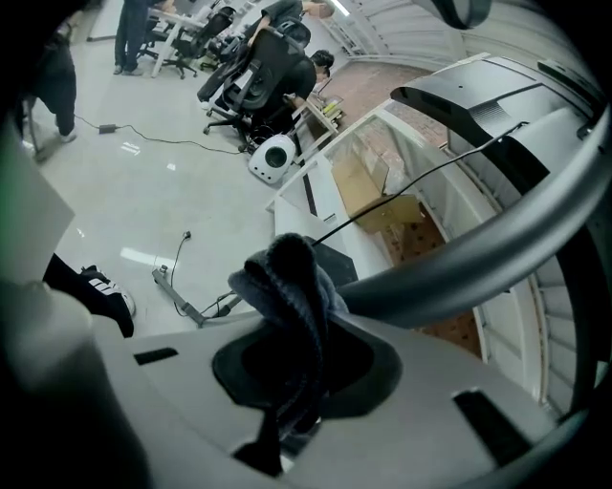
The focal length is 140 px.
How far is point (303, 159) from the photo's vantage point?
2162 mm

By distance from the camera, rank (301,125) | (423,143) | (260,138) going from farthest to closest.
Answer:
(301,125), (260,138), (423,143)

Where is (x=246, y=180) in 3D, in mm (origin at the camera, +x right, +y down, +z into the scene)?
(-548, -530, 1144)

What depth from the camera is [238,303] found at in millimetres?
579

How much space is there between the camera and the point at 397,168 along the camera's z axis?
44.9 cm

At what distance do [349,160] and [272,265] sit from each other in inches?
27.99

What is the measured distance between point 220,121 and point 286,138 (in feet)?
2.47

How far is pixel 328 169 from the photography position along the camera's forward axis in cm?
73.5

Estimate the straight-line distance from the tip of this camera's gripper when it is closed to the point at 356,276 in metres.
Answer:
0.31

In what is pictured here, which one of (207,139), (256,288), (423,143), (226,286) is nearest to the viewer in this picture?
(256,288)

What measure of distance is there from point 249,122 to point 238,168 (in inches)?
26.86

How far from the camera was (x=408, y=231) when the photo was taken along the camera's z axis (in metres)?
0.95

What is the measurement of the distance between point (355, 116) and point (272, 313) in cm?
257.6

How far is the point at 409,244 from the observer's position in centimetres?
92.6

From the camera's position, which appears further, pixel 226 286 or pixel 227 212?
pixel 227 212

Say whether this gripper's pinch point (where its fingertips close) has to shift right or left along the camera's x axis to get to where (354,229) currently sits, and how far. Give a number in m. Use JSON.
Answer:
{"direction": "right", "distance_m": 0.186}

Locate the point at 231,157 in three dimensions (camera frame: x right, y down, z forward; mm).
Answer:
(-718, -788, 1135)

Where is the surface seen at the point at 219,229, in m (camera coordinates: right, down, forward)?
(-0.549, -0.074, 0.798)

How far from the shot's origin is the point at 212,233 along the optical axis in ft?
2.48

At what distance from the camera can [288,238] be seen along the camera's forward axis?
7.6 centimetres

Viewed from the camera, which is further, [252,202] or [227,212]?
[252,202]

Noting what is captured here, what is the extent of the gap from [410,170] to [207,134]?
1759 mm

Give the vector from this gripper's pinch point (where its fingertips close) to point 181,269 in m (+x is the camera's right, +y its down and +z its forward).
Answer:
(-0.604, 0.081, 0.444)

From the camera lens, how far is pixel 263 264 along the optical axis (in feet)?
0.26

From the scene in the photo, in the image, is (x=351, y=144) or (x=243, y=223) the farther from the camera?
(x=243, y=223)

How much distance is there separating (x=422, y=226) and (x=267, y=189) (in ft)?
4.38

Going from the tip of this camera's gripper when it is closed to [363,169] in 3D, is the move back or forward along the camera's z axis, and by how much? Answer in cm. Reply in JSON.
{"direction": "forward", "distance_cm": 43.8}
